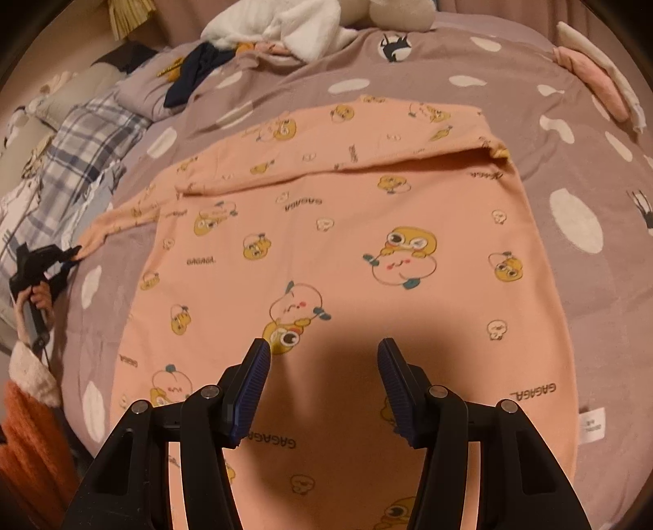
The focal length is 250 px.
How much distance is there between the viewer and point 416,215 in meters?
0.157

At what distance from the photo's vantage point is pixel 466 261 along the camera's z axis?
137 mm

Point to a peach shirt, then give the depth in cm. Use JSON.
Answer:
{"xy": [346, 244], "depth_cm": 15.9}

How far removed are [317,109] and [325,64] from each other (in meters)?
0.208

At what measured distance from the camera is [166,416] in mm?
65

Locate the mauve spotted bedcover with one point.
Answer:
[591, 171]

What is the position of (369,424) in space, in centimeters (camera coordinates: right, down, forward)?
(2.2, 7.1, 10.9)

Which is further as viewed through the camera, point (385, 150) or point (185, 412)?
point (385, 150)

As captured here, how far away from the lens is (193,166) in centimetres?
28.6

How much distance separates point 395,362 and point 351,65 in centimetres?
49.0

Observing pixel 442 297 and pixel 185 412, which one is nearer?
pixel 185 412

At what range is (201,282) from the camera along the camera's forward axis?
18.0 centimetres

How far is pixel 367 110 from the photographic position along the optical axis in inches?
9.18

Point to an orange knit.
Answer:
(27, 439)

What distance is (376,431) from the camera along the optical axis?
0.350 feet

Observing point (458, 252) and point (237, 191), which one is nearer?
point (458, 252)

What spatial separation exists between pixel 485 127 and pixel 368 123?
0.422ft

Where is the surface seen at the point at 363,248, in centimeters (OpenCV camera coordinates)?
(2.4, -2.0, 15.5)

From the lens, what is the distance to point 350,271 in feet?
0.491

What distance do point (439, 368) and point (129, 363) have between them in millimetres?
233
